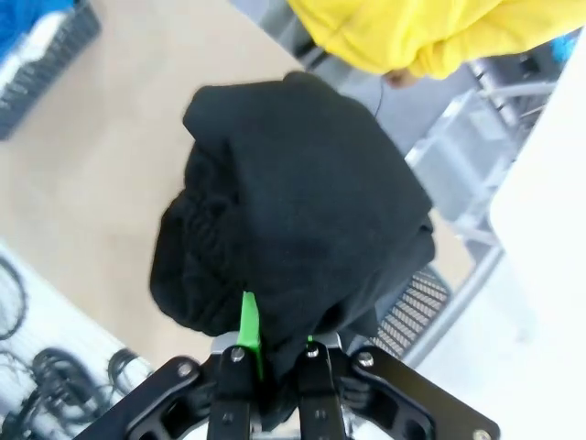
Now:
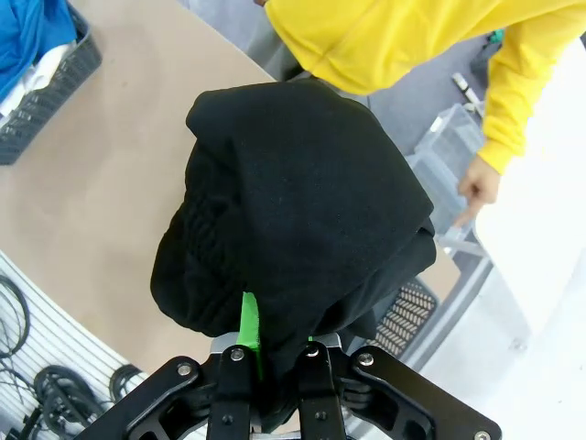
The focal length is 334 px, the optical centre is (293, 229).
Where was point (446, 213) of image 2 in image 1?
[457, 199]
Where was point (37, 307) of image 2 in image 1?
[34, 289]
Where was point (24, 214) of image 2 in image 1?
[19, 192]
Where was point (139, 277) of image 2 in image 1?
[137, 263]
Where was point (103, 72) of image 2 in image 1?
[102, 42]
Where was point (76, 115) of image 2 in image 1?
[74, 88]
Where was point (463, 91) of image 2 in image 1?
[477, 77]
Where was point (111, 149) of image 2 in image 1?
[110, 124]
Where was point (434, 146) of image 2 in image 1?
[447, 130]
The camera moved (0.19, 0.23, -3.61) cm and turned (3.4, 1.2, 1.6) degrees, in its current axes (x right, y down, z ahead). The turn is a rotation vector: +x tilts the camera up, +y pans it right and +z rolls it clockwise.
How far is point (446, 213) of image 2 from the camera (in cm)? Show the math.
Same point in image 1: (457, 199)
Lens distortion: too large to triangulate
Depth ≈ 174.0 cm
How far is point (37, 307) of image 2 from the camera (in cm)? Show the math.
Same point in image 1: (34, 289)
Lens distortion: too large to triangulate
Depth ≈ 62.2 cm
